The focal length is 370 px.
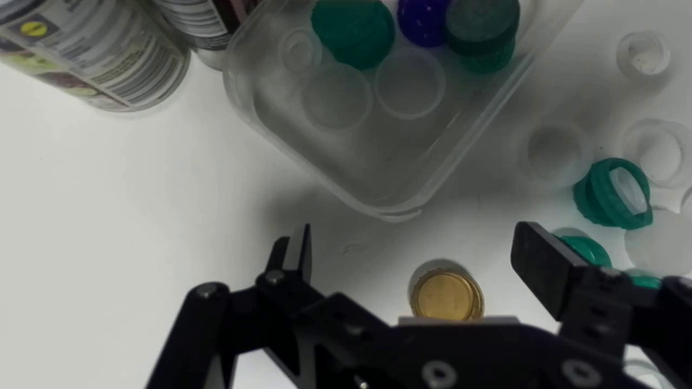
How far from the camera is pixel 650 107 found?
22.9cm

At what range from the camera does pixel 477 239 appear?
0.219m

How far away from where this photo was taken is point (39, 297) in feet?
0.677

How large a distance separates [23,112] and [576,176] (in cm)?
32.4

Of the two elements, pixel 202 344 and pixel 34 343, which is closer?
pixel 202 344

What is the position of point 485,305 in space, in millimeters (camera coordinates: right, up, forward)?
(85, -65, 217)

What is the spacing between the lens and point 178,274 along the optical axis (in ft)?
0.688

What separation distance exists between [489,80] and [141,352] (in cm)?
25.5

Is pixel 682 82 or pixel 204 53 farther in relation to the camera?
pixel 682 82

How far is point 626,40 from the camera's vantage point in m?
0.231

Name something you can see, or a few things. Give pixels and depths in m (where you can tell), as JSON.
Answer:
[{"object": "blue cap", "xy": [424, 21], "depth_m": 0.209}, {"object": "loose green cap", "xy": [613, 193], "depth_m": 0.200}, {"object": "clear container", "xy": [390, 167]}]

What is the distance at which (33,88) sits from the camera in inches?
8.35

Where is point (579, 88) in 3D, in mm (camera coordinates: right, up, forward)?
(147, 65, 227)

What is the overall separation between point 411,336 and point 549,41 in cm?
22.2

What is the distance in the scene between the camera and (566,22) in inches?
9.04

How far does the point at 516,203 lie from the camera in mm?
221

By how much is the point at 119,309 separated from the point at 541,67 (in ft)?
0.939
